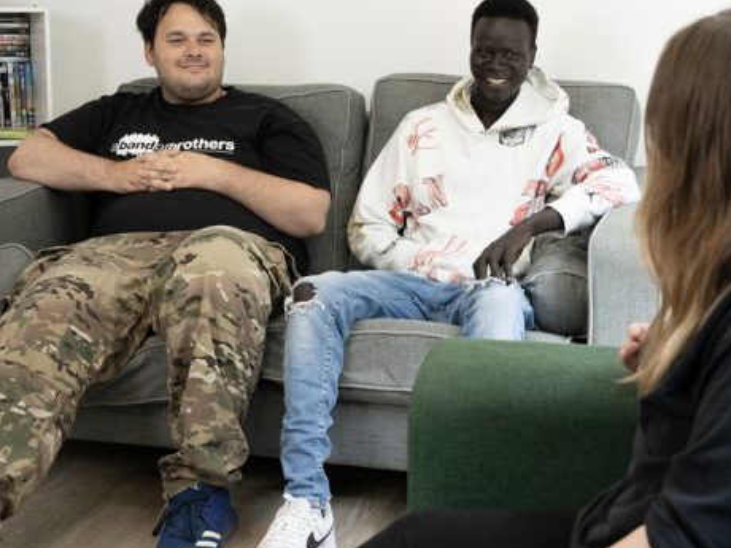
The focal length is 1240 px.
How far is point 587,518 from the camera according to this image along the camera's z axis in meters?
1.35

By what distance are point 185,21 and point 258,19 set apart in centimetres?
49

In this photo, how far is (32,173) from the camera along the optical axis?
9.59 feet

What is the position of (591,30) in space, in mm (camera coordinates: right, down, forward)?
(592, -635, 3205)

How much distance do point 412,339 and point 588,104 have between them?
857mm

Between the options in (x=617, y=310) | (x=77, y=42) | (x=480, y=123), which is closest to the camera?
(x=617, y=310)

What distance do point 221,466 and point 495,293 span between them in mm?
629

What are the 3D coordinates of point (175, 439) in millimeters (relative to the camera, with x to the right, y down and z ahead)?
(-364, 316, 2405)

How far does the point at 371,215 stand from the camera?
2840mm

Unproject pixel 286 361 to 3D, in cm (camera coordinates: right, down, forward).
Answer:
(-15, 17, 243)

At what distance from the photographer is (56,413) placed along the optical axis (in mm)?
2345

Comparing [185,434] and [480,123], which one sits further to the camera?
[480,123]

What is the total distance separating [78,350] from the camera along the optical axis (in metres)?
2.43

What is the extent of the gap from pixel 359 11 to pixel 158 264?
1073 millimetres

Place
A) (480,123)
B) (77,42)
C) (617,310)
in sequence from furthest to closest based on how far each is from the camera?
(77,42)
(480,123)
(617,310)

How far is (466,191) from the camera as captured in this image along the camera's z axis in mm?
2776

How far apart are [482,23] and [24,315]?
1.17m

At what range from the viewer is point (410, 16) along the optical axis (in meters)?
3.32

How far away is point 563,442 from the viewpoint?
5.14 ft

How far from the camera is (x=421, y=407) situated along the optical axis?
1.61m

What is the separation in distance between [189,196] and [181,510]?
776mm

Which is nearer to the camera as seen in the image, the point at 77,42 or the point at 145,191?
the point at 145,191
